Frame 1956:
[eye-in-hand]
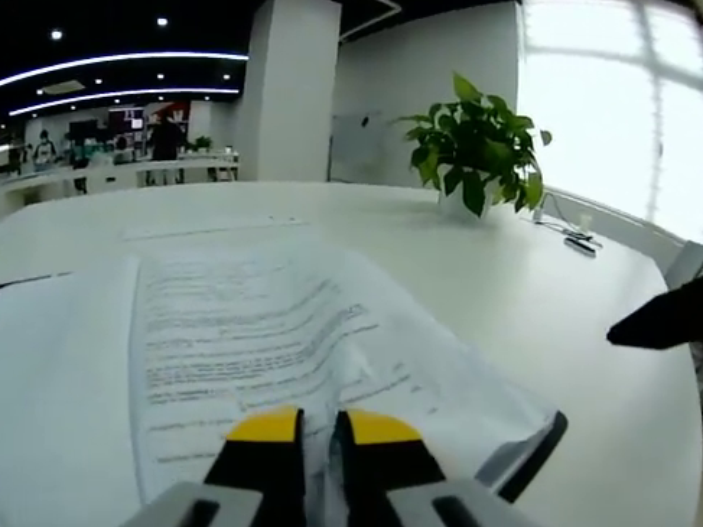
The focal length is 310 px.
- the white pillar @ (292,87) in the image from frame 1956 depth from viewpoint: 2.42 m.
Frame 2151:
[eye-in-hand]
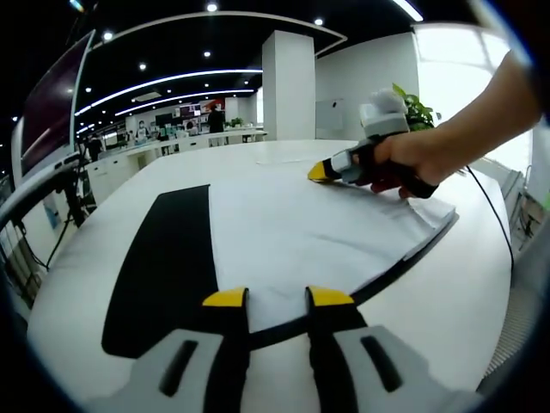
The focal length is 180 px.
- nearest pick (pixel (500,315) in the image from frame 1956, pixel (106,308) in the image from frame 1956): Pixel (106,308) in the image from frame 1956.
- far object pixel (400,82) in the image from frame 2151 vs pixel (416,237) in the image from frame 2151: Pixel (400,82) in the image from frame 2151.
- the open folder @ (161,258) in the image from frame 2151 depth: 0.15 m.
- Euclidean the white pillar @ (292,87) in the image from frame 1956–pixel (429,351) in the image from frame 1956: 2.87 m.
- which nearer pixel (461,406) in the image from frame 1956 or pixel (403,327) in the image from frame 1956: Pixel (461,406) in the image from frame 1956.
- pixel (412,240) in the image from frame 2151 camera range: 0.15 m.
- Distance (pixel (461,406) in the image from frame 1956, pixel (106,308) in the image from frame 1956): 0.23 m.
